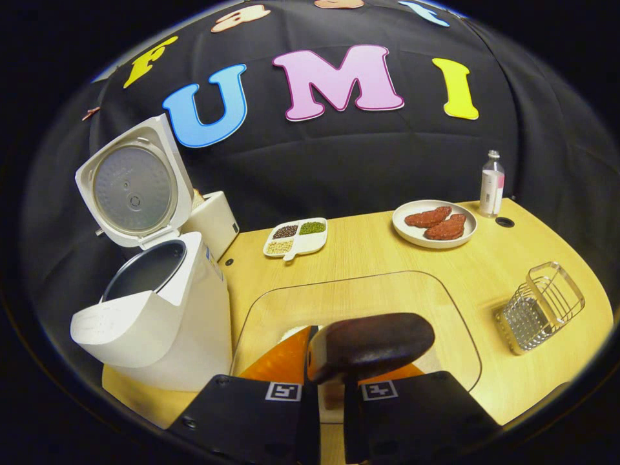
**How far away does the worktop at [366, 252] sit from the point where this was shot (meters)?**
0.421 meters

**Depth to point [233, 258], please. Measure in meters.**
0.533 meters

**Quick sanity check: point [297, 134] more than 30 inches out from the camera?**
No

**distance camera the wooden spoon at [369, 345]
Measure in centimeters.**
5.7 centimeters

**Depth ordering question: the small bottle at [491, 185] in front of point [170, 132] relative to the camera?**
No

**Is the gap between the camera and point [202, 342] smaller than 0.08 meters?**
No

